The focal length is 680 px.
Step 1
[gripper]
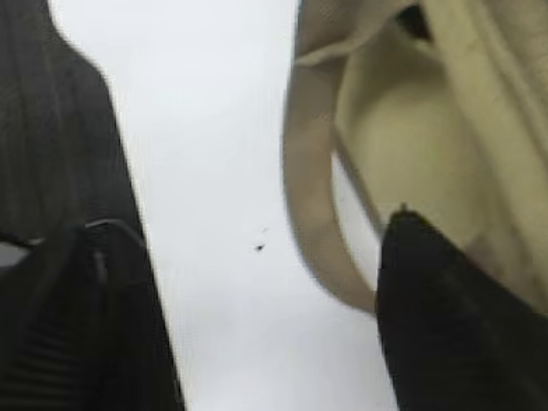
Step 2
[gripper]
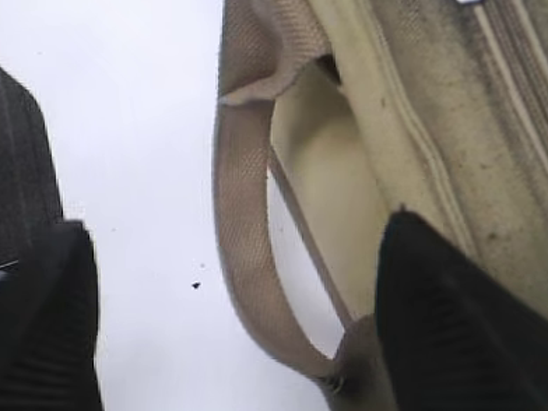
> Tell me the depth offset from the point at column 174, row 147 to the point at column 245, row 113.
about -10.9 cm
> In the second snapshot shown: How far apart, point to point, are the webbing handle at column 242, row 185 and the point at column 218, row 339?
about 9.5 cm
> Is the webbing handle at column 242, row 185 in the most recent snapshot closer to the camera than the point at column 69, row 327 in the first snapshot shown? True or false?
false
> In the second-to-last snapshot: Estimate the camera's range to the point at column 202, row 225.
about 39.2 cm
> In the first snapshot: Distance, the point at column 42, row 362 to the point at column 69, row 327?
about 1.1 cm
